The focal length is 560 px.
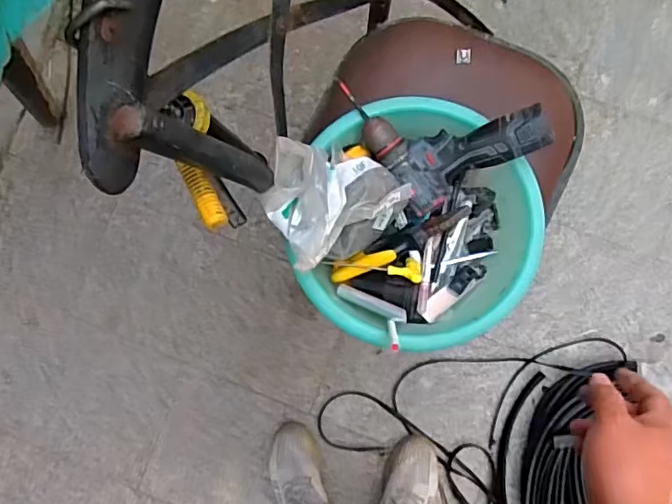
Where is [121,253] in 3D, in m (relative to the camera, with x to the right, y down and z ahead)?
(-0.493, 0.005, 1.281)

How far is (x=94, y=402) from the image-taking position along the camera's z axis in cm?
123.8

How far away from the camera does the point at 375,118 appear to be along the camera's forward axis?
28.22 inches

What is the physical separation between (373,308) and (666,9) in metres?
1.154

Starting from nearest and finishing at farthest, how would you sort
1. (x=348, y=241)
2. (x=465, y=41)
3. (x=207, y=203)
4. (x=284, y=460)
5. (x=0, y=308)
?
(x=207, y=203) → (x=348, y=241) → (x=465, y=41) → (x=284, y=460) → (x=0, y=308)

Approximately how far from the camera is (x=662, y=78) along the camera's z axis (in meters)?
1.300

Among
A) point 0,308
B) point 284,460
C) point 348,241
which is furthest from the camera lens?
point 0,308

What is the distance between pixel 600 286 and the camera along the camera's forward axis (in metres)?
1.236

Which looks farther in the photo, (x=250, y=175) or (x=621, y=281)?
(x=621, y=281)

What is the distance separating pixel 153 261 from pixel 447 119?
819mm

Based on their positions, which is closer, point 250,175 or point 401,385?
point 250,175

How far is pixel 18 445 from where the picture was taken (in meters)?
1.239

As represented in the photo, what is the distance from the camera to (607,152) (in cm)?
127.7

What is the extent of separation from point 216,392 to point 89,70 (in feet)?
3.136

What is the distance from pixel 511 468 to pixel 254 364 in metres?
0.598

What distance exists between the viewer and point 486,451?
1.208 metres

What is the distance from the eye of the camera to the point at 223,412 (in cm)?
124.4

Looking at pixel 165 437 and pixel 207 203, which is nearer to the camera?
pixel 207 203

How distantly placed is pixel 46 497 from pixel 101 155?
44.20 inches

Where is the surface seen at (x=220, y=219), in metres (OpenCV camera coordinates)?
(-0.112, -0.032, 0.540)

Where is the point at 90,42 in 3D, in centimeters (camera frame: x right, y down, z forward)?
(-18.1, -15.5, 41.1)

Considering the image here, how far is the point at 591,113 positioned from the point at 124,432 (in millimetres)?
1281

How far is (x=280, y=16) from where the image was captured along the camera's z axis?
63.9 centimetres
